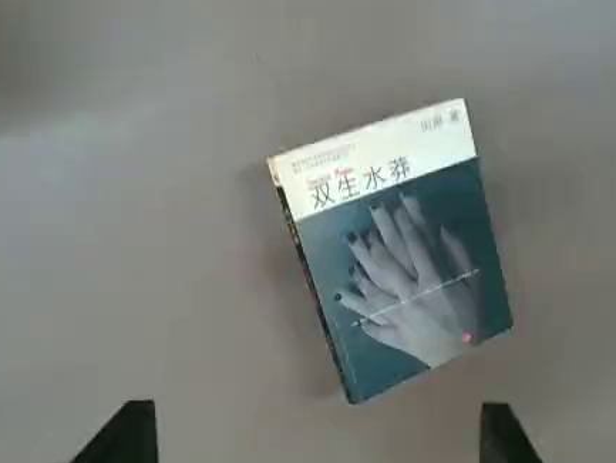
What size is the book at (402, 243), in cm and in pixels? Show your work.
Real size ≈ 20.9 cm
Edges: (364, 127), (442, 362)
Size in the image = √((442 − 364)² + (362 − 127)²) = 248 px
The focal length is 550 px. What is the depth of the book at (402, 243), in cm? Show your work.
Depth = focal length × real size ÷ size in the image = 550 × 20.9 ÷ 248 = 46.4 cm
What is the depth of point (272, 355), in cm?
47.6
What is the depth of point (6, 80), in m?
0.40
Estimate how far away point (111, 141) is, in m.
0.42
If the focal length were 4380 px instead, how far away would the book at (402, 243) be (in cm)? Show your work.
Depth = focal length × real size ÷ size in the image = 4380 × 20.9 ÷ 248 = 369.1 cm
